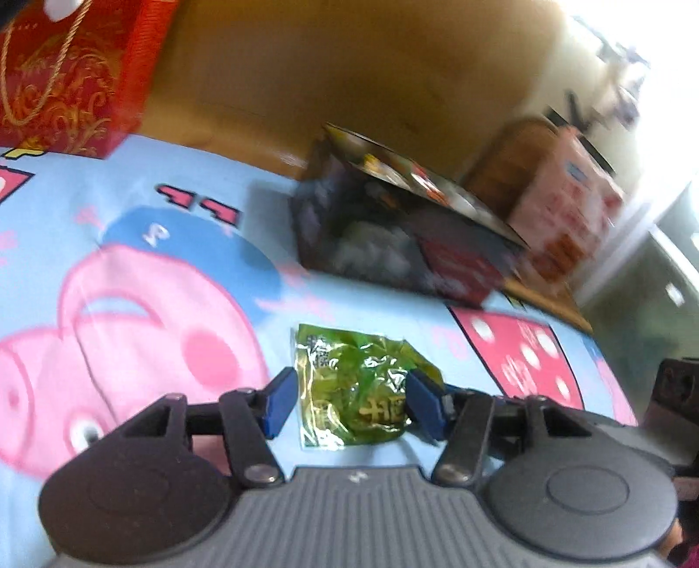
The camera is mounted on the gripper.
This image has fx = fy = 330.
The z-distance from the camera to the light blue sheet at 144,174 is 0.219 m.
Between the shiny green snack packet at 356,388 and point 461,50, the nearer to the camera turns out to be the shiny green snack packet at 356,388.
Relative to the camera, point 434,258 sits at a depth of 0.252 m.
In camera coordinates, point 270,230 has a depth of 0.248 m.
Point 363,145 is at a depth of 0.285 m.
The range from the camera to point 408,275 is 0.258 m.
